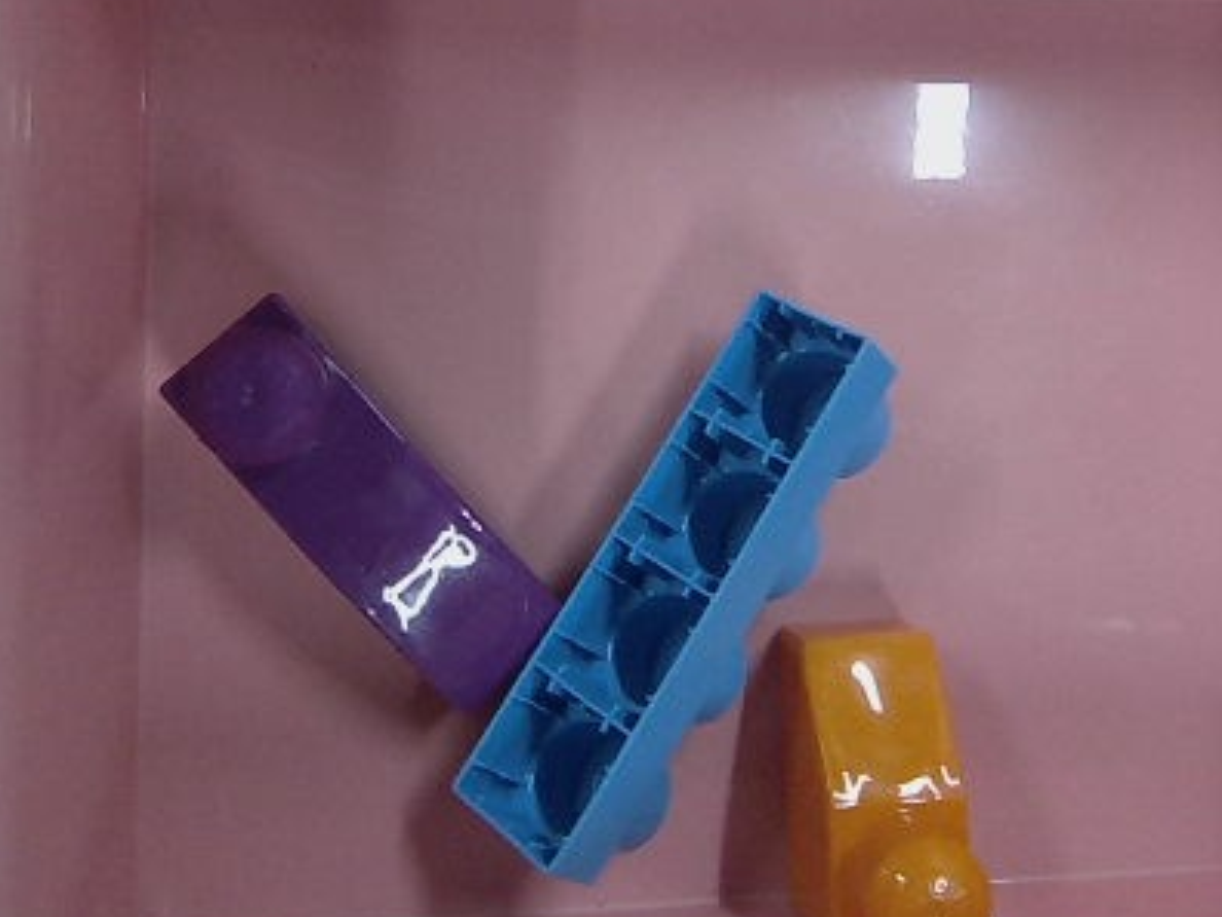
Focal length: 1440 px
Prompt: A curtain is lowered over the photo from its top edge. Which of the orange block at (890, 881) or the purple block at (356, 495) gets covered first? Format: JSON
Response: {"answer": "the purple block"}

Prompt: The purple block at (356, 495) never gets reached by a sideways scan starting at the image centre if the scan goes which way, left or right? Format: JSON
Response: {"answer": "right"}

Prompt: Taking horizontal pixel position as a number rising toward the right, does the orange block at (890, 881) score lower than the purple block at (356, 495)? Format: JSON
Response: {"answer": "no"}

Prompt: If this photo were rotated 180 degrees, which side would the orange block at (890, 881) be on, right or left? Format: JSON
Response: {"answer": "left"}

